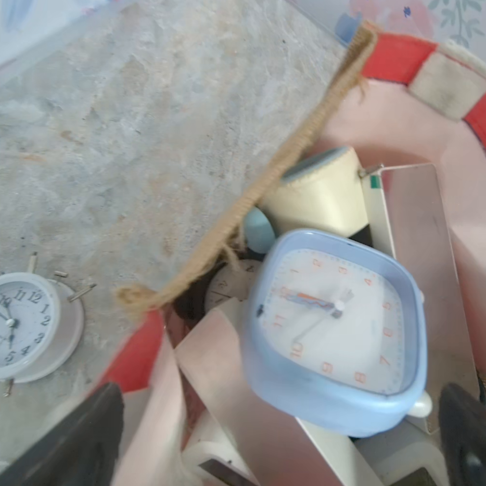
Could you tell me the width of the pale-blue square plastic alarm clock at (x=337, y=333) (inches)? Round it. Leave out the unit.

4

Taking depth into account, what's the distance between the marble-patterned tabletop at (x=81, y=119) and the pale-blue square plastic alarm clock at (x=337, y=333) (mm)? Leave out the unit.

390

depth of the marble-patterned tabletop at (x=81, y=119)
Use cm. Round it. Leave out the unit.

39

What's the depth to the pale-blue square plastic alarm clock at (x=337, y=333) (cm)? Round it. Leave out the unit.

17

